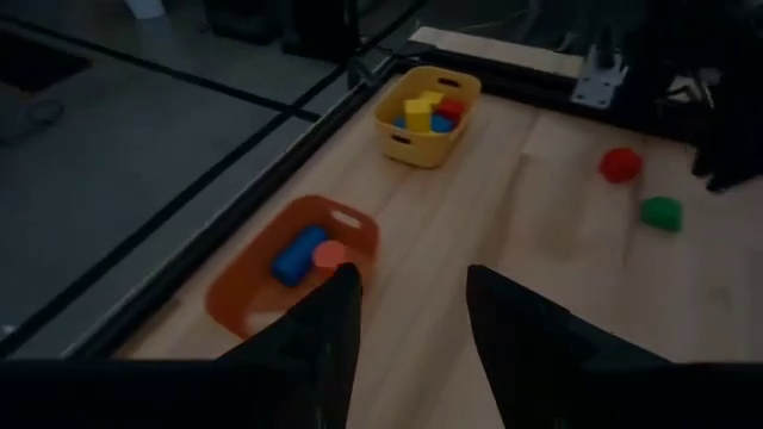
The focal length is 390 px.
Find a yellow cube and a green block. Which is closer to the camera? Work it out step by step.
Yellow cube: at (417, 106), depth ≈ 48.2 cm
Green block: at (661, 207), depth ≈ 41.9 cm
Depths: 41.9 < 48.2
Closer: green block
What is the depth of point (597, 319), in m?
0.35
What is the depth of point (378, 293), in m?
0.38
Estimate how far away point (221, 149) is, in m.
1.90
